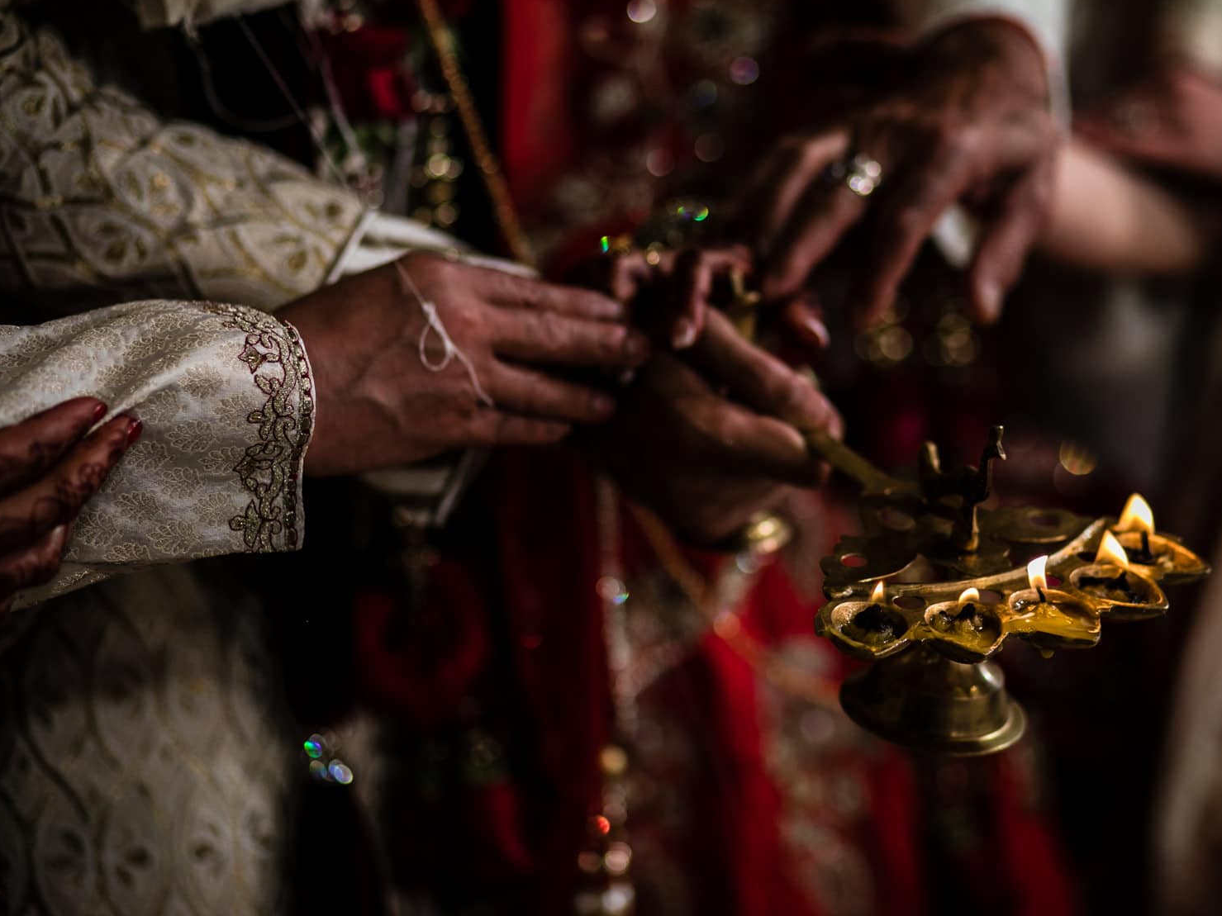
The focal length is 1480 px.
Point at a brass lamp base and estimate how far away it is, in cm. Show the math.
Pixel: (934, 704)
Opposite edges: (841, 688), (1026, 719)
Size in pixels = √((1026 − 841)² + (719 − 688)²) = 188 px
Real size ≈ 7.4 cm
Depth = focal length × real size / size in pixels = 1480 × 7.4 / 188 = 58.3 cm
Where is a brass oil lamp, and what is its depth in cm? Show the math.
Pixel: (974, 593)
Opposite edges: (819, 631), (1181, 543)
Size in pixels = √((1181 − 819)² + (631 − 543)²) = 373 px
Real size ≈ 14.6 cm
Depth = focal length × real size / size in pixels = 1480 × 14.6 / 373 = 57.9 cm
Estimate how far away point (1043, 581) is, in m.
0.57
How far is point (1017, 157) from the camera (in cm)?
83.5
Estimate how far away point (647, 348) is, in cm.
68.3
